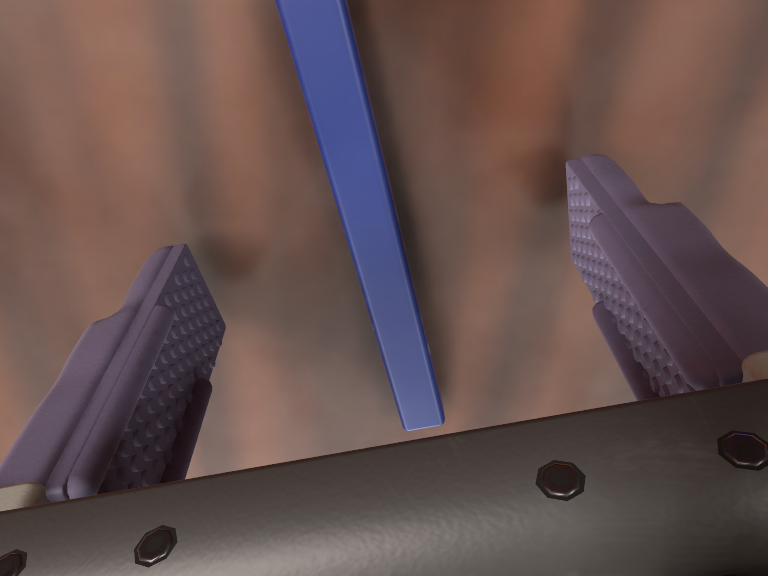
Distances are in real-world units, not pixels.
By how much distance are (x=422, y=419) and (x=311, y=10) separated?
0.401 ft

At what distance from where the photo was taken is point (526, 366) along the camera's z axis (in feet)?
0.624

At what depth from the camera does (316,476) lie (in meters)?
0.067

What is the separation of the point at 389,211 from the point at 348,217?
0.41 inches

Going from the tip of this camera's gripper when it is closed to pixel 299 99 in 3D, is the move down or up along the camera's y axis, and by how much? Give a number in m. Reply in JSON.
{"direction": "up", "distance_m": 0.035}

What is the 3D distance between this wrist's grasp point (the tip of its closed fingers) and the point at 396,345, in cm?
3.2

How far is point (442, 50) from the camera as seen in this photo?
13.6 cm

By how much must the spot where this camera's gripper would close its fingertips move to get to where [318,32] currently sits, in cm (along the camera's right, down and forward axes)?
(-1.3, -4.3, -3.0)

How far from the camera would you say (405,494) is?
62mm

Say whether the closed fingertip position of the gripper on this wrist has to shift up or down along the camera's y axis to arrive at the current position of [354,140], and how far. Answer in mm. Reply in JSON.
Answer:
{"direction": "up", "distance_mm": 24}

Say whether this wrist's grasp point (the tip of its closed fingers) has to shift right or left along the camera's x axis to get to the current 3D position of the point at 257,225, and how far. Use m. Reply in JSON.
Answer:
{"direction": "left", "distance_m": 0.034}

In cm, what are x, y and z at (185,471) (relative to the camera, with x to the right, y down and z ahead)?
(-4.0, 3.7, 12.1)

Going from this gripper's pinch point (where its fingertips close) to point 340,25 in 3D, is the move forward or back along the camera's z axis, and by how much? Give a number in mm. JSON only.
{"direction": "back", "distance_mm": 30}

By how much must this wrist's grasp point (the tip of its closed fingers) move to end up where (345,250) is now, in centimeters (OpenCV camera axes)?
(-1.0, -0.1, 1.2)

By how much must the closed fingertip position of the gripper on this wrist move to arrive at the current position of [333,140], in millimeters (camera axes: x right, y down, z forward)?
(-11, -24, -17)

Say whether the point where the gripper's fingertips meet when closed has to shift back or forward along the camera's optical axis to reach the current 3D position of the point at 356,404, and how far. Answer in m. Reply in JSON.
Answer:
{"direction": "forward", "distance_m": 0.045}

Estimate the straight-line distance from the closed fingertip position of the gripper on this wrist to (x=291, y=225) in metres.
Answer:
0.026

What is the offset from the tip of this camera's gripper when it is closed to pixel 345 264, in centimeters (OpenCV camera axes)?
(-1.0, 0.3, 1.4)

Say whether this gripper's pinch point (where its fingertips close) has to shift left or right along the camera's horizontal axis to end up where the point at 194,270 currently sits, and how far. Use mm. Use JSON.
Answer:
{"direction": "left", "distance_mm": 47}
